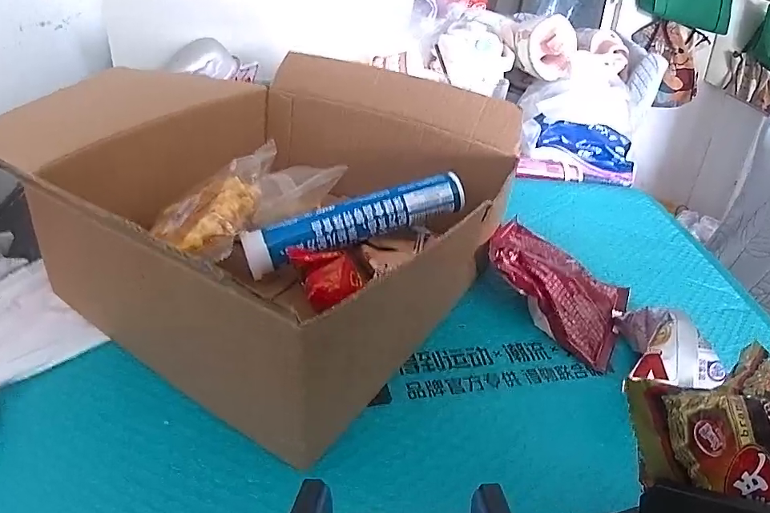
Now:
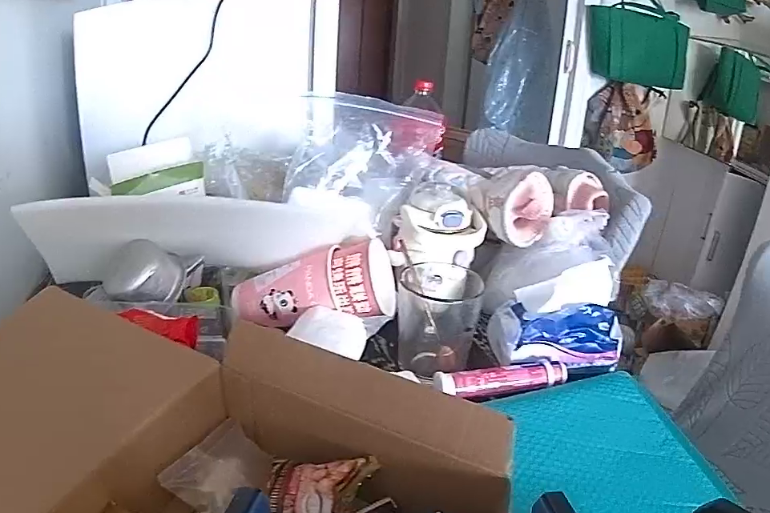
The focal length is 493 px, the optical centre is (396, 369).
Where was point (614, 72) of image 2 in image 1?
[659, 9]
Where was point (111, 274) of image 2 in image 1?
[173, 64]
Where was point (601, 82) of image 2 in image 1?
[646, 18]
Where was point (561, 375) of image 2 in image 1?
[577, 176]
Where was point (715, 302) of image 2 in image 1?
hidden
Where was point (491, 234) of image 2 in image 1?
[519, 64]
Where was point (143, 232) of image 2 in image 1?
[209, 31]
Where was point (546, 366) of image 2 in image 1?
[563, 167]
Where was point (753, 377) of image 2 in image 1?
[765, 229]
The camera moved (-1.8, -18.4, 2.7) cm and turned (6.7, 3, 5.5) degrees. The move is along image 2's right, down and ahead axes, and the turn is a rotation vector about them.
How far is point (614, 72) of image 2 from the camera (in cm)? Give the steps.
Same point in image 1: (659, 9)
Lens distortion: too large to triangulate
Estimated depth ≈ 148.2 cm
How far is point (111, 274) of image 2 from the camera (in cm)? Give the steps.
Same point in image 1: (173, 64)
Lens distortion: too large to triangulate
Estimated depth ≈ 45.8 cm
